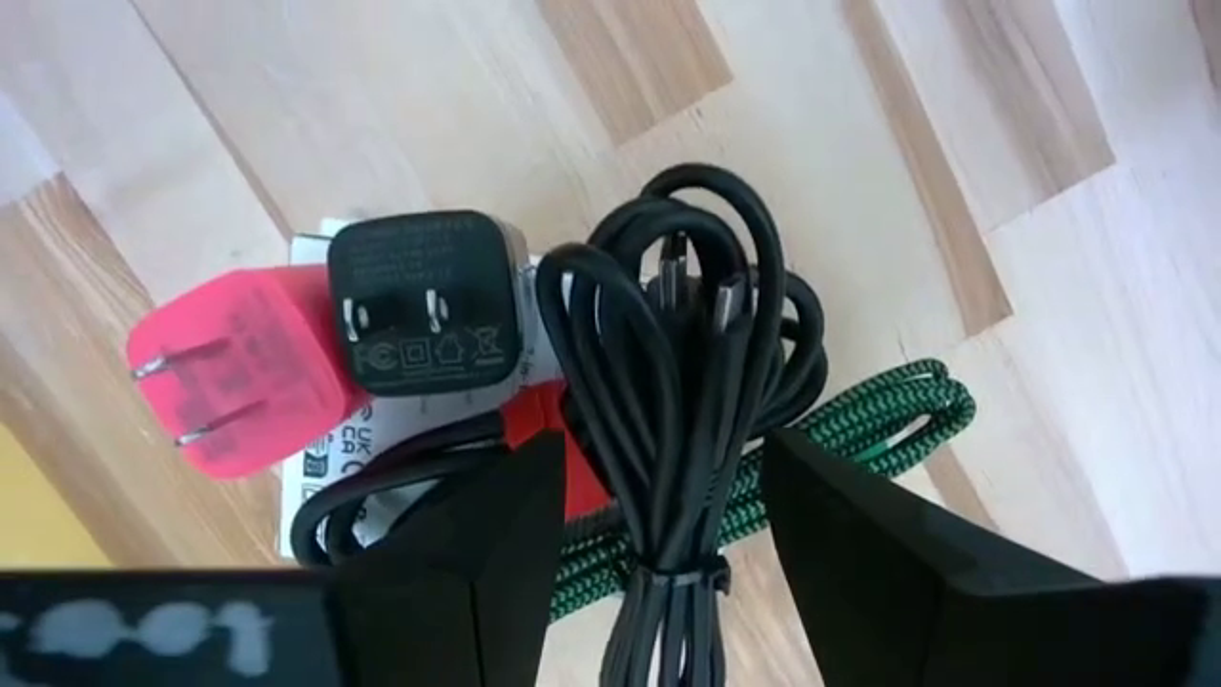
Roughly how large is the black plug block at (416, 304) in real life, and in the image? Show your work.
Actual size ≈ 3.2 cm
Edge pixels: (335, 310), (516, 297)
Size in pixels = √((516 − 335)² + (310 − 297)²) = 181 px
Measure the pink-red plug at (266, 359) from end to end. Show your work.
Actual size ≈ 3.5 cm
Edge pixels: (156, 415), (334, 326)
Size in pixels = √((334 − 156)² + (415 − 326)²) = 199 px
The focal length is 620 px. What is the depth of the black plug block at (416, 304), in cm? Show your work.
Distance from the camera = focal length × actual size ÷ size in pixels = 620 × 3.2 ÷ 181 = 11.0 cm
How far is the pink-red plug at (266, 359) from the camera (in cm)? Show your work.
Distance from the camera = focal length × actual size ÷ size in pixels = 620 × 3.5 ÷ 199 = 10.9 cm
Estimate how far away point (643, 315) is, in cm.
10.3
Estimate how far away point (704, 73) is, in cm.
17.0
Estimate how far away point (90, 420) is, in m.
0.185
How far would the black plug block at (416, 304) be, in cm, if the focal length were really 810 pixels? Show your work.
Distance from the camera = focal length × actual size ÷ size in pixels = 810 × 3.2 ÷ 181 = 14.3 cm
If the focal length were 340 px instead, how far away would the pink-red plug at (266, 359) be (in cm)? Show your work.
Distance from the camera = focal length × actual size ÷ size in pixels = 340 × 3.5 ÷ 199 = 6.0 cm
